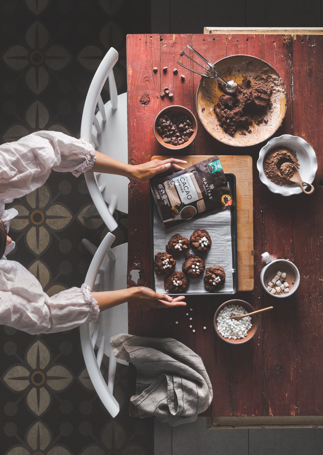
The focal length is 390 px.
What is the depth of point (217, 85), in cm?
114.4
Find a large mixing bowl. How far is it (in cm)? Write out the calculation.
Position in the image: (238, 75)
Edge pixels: (215, 138), (267, 63)
Span in pixels = √((267 - 215)² + (138 - 63)²) = 91 px
True span ≈ 26.2 cm
Depth = focal length × true span / span in pixels = 390 × 26.2 / 91 = 112.3 cm
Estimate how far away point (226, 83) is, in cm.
112.1
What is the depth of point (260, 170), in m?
1.135
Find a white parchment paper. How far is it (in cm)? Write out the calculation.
Position in the image: (213, 255)
Edge pixels: (153, 230), (231, 259)
Span in pixels = √((231 - 153)² + (259 - 230)²) = 83 px
True span ≈ 23.9 cm
Depth = focal length × true span / span in pixels = 390 × 23.9 / 83 = 112.3 cm
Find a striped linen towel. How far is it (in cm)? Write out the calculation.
Position in the image: (165, 378)
Edge pixels: (122, 333), (199, 412)
Span in pixels = √((199 - 122)² + (412 - 333)²) = 110 px
True span ≈ 30.6 cm
Depth = focal length × true span / span in pixels = 390 × 30.6 / 110 = 108.5 cm
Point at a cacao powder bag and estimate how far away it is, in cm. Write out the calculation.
Position in the image: (190, 191)
Edge pixels: (157, 204), (225, 179)
Span in pixels = √((225 - 157)² + (204 - 179)²) = 72 px
True span ≈ 20.4 cm
Depth = focal length × true span / span in pixels = 390 × 20.4 / 72 = 110.5 cm
